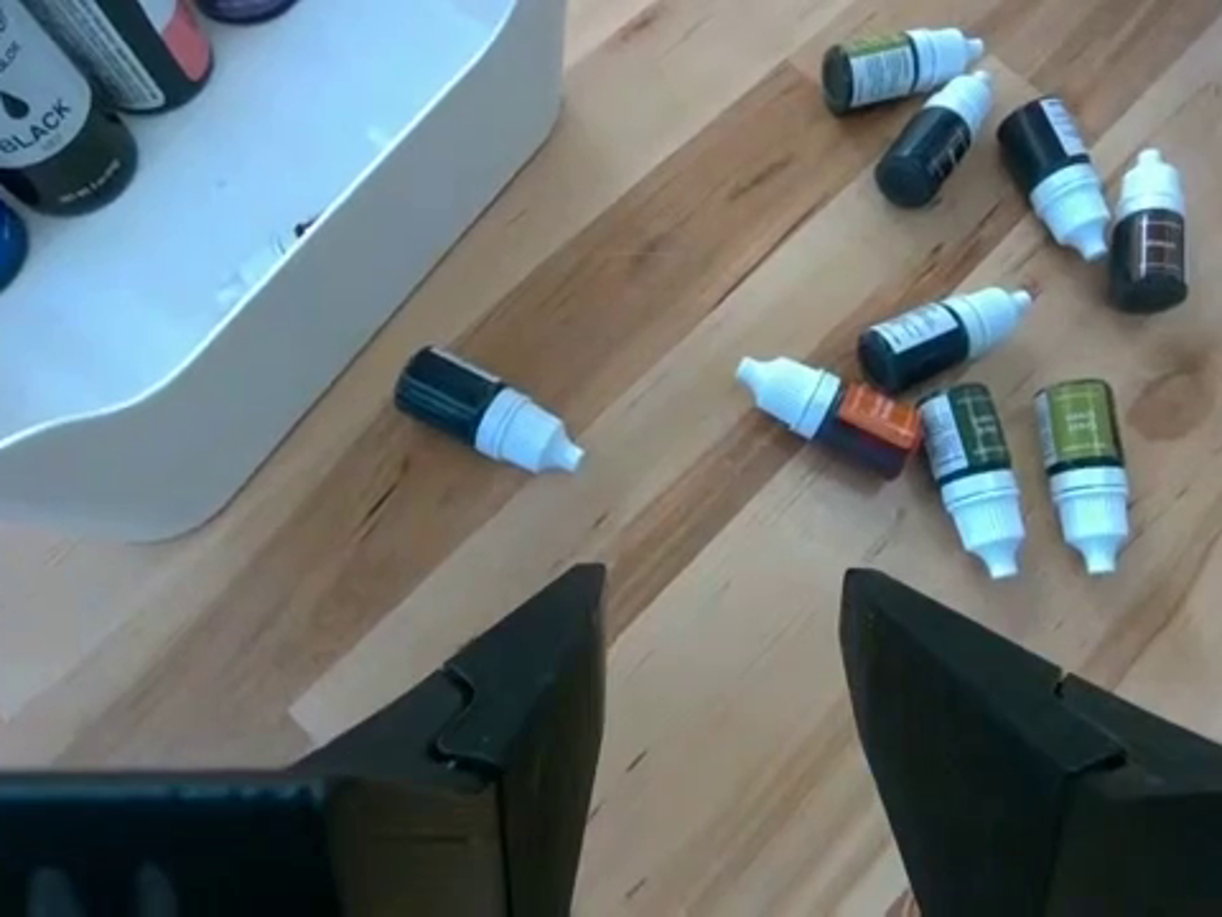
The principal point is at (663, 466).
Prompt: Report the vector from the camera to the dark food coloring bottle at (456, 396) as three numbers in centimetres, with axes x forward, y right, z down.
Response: 20.9, -5.2, -1.8

